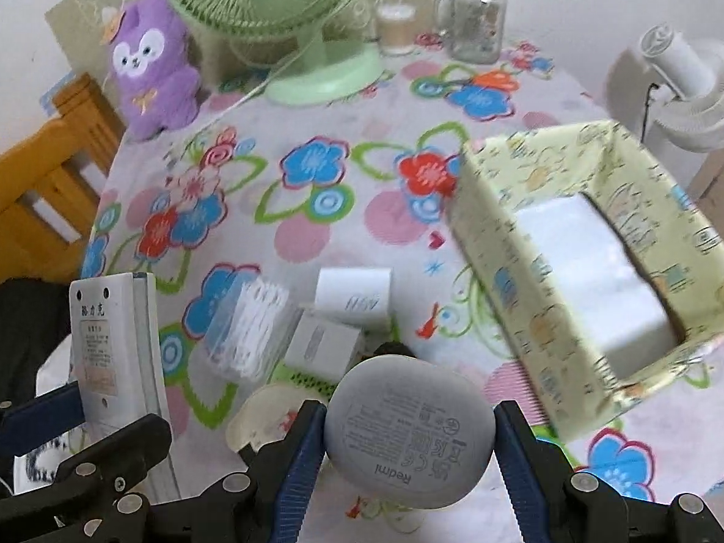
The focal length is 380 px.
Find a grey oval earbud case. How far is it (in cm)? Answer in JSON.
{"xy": [410, 431], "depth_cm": 10.5}
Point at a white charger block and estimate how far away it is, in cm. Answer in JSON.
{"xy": [352, 297], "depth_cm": 27.3}
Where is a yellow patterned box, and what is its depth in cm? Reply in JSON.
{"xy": [541, 287], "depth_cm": 19.8}
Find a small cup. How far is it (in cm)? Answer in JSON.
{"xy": [398, 28], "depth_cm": 43.0}
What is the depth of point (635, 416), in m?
0.253
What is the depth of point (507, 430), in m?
0.100
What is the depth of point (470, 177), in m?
0.241
